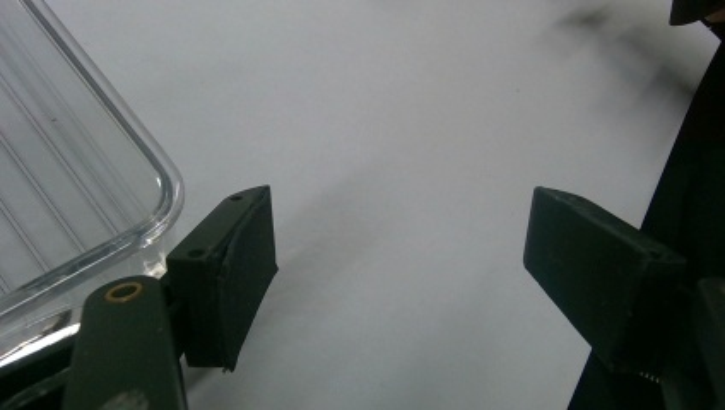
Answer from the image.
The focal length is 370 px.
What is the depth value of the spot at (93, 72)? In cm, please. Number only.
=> 14.9
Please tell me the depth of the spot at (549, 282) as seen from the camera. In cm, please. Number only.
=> 9.2
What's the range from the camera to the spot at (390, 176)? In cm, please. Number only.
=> 17.8
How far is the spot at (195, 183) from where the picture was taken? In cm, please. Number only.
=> 14.4
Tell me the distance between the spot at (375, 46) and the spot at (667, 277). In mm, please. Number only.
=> 186
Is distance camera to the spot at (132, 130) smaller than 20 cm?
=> yes
